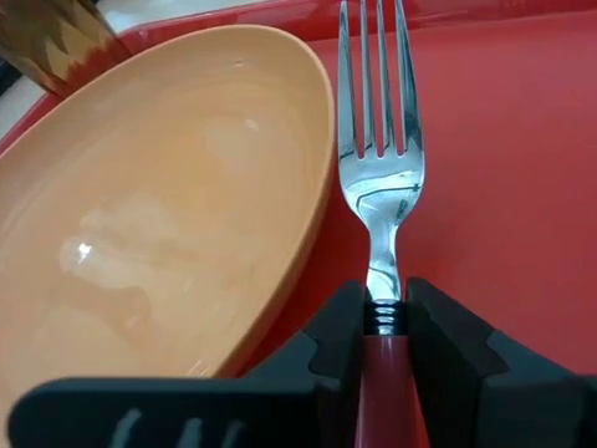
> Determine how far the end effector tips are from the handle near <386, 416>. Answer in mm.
31 mm from the fingertips.
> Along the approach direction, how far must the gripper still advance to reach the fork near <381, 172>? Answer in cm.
2.4 cm ahead.
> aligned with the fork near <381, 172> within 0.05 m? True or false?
true
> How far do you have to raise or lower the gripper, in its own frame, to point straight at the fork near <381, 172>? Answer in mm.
The gripper should go 28 mm up.
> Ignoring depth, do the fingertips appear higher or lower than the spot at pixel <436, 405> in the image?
The fingertips are higher in the image.
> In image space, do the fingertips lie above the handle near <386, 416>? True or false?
True.
